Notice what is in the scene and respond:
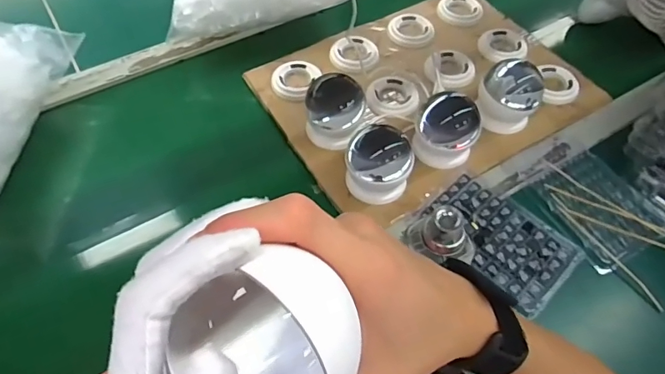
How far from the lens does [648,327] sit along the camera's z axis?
22.18 inches

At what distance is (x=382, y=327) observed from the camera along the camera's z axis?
8.33 inches

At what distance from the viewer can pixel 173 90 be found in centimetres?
75.0

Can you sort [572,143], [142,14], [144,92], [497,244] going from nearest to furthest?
[497,244] → [572,143] → [144,92] → [142,14]

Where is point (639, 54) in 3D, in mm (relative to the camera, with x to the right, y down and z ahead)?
(516, -223, 815)

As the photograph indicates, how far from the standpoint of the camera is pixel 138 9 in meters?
1.05

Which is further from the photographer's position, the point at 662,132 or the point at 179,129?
the point at 179,129

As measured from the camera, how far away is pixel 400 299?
0.701 ft

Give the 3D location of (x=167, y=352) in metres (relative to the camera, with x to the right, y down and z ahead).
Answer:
(-0.058, 0.058, 0.169)

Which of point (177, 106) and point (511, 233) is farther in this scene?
point (177, 106)

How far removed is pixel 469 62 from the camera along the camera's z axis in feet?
2.35

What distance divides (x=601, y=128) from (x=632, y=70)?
0.30 metres

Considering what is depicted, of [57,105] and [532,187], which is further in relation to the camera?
[57,105]

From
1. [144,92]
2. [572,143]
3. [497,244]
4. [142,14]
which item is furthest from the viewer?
[142,14]

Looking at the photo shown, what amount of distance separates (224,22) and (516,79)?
1.337 feet

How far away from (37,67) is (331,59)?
1.287ft

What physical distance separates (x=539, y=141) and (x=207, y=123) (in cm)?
50.4

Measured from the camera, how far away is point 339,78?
606 mm

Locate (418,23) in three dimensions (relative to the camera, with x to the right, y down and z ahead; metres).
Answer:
(0.137, -0.260, 0.767)

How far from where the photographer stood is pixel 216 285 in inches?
7.15

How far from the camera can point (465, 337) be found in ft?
0.81

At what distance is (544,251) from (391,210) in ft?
0.58

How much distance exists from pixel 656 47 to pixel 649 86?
0.28 m
